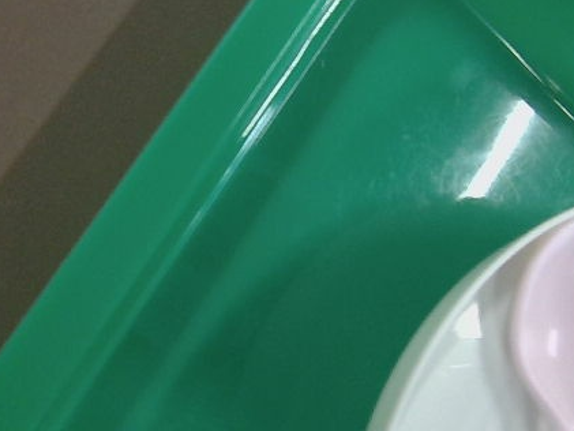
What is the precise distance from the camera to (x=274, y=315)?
0.174 m

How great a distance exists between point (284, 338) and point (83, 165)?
0.070 m

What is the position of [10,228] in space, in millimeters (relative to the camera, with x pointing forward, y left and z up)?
(155, 66, -3)

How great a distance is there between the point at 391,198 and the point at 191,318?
0.068 meters

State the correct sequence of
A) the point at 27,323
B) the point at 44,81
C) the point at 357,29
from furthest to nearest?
the point at 357,29
the point at 44,81
the point at 27,323

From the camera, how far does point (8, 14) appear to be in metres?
0.155

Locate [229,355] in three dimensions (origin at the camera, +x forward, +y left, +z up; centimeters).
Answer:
(17.0, 1.5, -3.8)

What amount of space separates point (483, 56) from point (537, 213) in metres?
0.053

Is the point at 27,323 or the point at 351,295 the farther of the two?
the point at 351,295

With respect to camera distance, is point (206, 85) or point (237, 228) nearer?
point (206, 85)

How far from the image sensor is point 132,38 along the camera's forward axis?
16.4cm

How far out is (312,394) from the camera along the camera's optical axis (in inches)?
6.99

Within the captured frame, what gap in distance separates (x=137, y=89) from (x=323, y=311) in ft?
0.257

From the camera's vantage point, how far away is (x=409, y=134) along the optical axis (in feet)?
0.618

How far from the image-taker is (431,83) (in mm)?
191

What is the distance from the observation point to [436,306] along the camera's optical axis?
0.593ft

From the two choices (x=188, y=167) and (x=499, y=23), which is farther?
(x=499, y=23)

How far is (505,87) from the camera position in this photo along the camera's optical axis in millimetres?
199

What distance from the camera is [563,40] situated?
0.188 meters

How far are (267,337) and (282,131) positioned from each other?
0.187ft

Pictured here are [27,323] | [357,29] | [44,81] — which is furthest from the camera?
[357,29]

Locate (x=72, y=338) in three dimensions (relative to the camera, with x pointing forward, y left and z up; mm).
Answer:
(127, 43, -25)

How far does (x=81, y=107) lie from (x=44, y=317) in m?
0.058
